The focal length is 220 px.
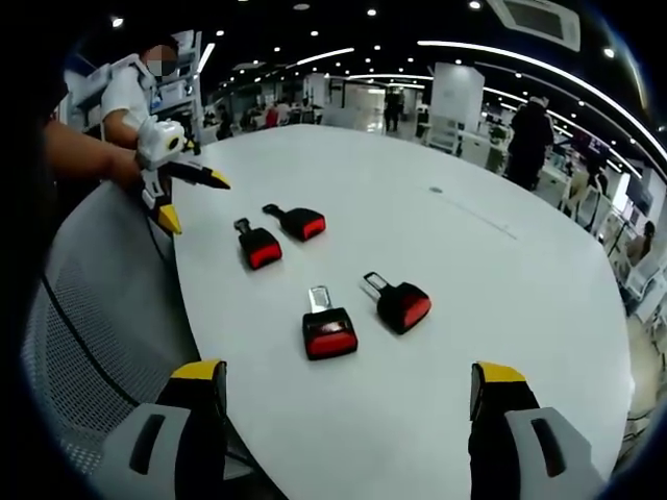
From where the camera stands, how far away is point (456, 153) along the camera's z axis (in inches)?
99.62

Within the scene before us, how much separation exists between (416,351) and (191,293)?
308mm

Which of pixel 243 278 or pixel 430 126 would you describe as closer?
pixel 243 278

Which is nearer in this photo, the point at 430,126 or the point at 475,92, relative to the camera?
the point at 430,126

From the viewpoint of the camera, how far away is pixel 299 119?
416.8cm

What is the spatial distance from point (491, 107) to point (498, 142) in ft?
7.780

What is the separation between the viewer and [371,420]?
0.163 m

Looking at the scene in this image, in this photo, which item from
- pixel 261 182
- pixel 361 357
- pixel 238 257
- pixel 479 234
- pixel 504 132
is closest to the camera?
pixel 361 357

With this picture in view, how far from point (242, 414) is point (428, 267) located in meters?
0.314

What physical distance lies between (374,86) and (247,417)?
600.2cm

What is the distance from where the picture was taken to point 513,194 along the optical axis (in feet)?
2.118

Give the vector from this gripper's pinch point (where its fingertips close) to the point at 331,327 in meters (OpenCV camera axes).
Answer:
(-0.012, 0.006, 0.086)

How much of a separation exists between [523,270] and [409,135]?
4938mm

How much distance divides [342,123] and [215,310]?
1843 mm

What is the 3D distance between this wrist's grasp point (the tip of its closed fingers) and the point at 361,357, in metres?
0.100

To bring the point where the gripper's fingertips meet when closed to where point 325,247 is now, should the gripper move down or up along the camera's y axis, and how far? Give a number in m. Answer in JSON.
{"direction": "up", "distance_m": 0.079}

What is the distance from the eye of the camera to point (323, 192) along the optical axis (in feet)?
1.685

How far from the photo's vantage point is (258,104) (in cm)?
419.9

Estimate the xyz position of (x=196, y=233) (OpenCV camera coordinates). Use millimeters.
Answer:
(-293, -50, 381)

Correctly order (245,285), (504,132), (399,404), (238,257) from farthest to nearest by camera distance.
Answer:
(504,132), (238,257), (245,285), (399,404)

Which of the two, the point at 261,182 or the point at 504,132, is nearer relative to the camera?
the point at 261,182

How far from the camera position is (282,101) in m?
4.489

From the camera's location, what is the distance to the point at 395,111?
452.2 centimetres

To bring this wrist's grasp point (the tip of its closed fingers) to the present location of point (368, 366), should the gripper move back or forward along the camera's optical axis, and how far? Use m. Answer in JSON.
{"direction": "forward", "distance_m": 0.082}

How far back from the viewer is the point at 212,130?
126.70 inches

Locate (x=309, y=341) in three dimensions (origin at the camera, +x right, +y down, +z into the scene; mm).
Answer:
(-31, 80, 204)

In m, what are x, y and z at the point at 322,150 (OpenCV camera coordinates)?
(-0.076, -0.458, 0.859)
